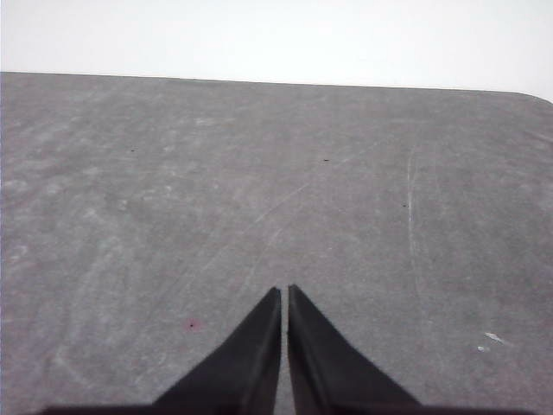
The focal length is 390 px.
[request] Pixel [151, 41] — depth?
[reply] 669 millimetres.
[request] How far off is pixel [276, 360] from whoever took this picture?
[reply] 99 millimetres.
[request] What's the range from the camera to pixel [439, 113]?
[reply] 583 millimetres.
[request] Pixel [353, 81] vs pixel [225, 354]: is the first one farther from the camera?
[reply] Yes.
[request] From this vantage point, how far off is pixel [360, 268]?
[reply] 300 millimetres.
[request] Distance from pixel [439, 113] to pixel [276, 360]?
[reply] 566 millimetres.
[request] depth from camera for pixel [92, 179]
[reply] 399 millimetres.
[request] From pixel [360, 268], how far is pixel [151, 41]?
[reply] 570 millimetres.
